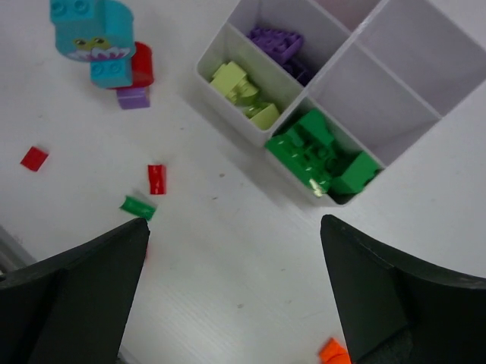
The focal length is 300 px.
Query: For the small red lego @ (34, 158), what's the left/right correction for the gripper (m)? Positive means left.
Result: +0.228
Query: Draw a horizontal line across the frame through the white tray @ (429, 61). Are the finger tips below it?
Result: yes
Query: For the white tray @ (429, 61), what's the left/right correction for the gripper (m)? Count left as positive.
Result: -0.164
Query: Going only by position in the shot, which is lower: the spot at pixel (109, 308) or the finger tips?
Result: the spot at pixel (109, 308)
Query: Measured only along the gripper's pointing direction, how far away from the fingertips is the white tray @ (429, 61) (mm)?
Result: 161
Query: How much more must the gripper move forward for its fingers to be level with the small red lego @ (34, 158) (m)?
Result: 0.154
